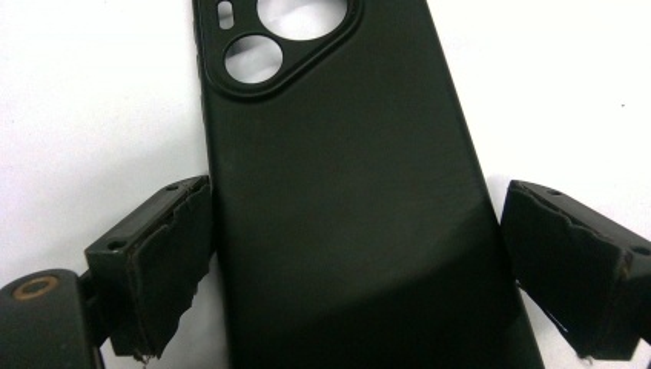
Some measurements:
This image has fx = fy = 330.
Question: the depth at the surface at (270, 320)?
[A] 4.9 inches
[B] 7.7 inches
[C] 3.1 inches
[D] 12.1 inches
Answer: C

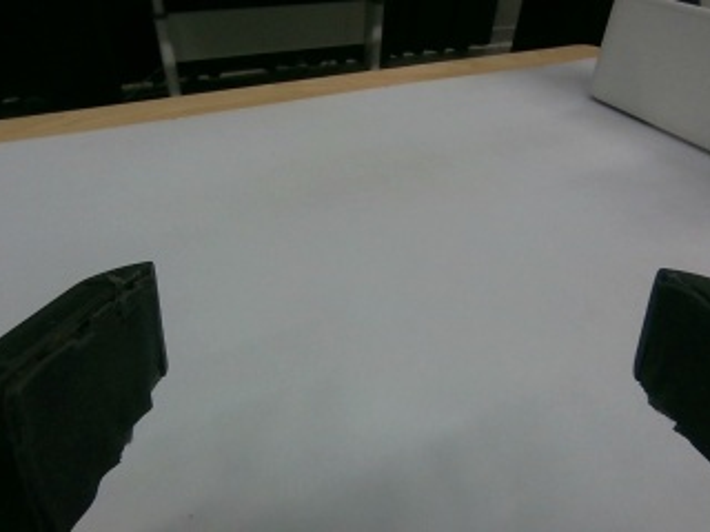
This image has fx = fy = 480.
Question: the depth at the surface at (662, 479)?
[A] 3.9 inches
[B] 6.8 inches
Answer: B

